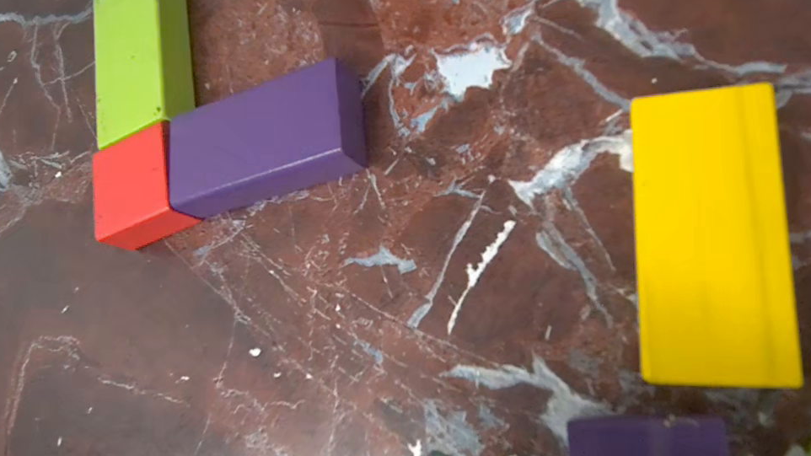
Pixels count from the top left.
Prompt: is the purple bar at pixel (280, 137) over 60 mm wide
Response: no

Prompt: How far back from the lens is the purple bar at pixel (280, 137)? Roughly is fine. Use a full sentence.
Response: The depth of the purple bar at pixel (280, 137) is 16 cm.

